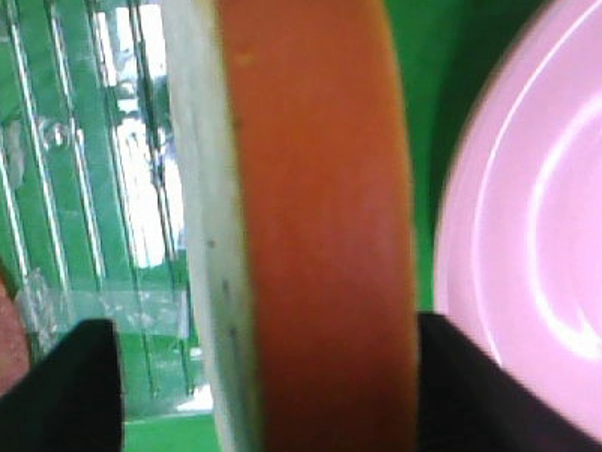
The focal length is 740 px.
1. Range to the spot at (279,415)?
about 8.0 cm
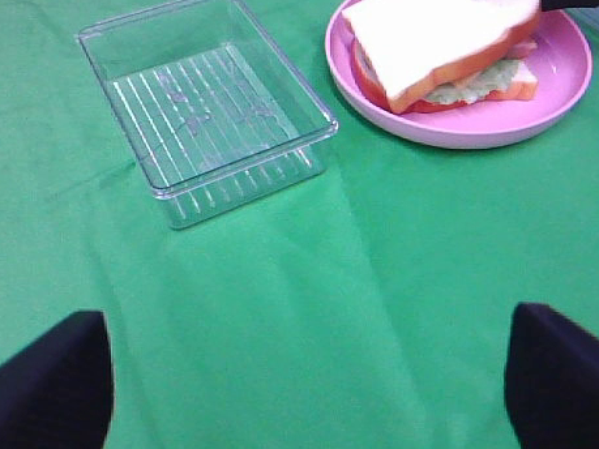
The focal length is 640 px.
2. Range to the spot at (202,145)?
about 48.8 cm
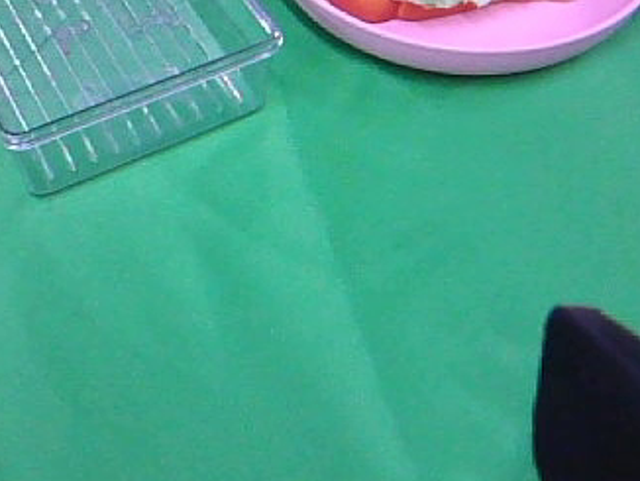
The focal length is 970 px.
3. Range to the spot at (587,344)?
about 11.1 cm
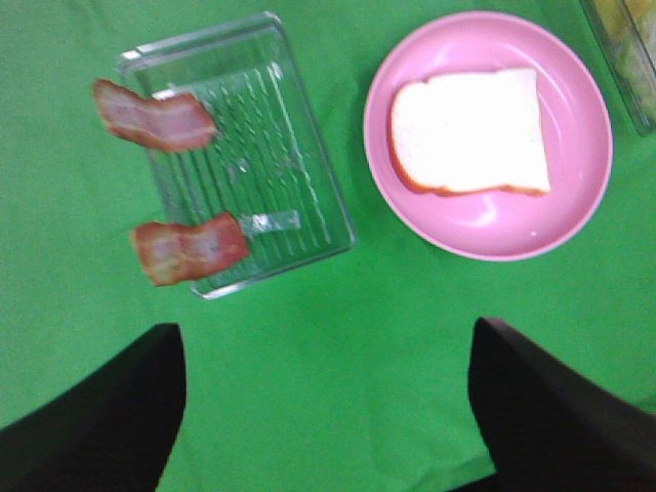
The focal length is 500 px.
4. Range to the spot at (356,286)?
about 43.8 cm
